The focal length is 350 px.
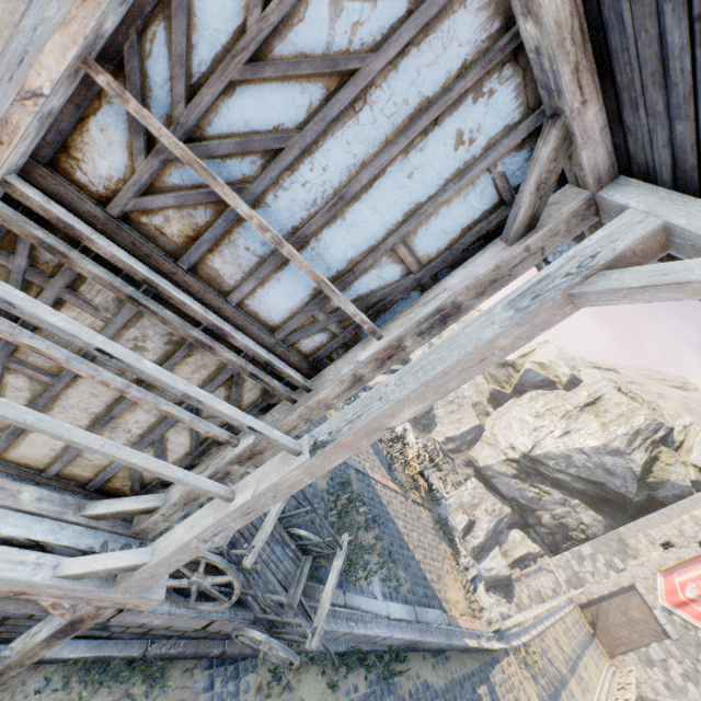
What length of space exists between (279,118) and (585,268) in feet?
7.03

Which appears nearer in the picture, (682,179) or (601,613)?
(682,179)

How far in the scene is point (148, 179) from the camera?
2.26 meters

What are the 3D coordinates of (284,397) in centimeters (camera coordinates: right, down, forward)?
(-63, 44, 334)

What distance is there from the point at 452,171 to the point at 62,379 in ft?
12.0

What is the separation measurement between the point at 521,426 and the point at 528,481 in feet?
15.9

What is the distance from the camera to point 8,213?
6.74ft

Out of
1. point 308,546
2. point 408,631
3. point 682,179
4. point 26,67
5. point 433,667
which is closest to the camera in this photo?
point 26,67

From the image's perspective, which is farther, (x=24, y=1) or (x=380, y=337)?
(x=380, y=337)

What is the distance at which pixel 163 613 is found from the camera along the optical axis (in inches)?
191

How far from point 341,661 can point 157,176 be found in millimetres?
10368

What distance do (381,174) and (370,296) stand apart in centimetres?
99

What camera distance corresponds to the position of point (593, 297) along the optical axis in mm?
2186

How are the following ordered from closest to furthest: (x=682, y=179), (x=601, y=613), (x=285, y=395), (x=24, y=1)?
(x=24, y=1) < (x=682, y=179) < (x=285, y=395) < (x=601, y=613)

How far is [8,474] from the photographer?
3.62 m

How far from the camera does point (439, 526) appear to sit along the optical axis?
1423 centimetres

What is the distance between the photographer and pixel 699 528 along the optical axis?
23047mm

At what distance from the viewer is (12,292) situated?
178 centimetres

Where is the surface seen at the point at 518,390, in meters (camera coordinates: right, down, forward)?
(17.60, 4.18, 36.69)

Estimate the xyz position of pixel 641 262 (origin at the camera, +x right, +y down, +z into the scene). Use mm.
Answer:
(1823, -553, 2197)

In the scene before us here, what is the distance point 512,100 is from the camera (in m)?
2.39

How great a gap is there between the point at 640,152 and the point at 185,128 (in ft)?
9.23

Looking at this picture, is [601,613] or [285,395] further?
[601,613]
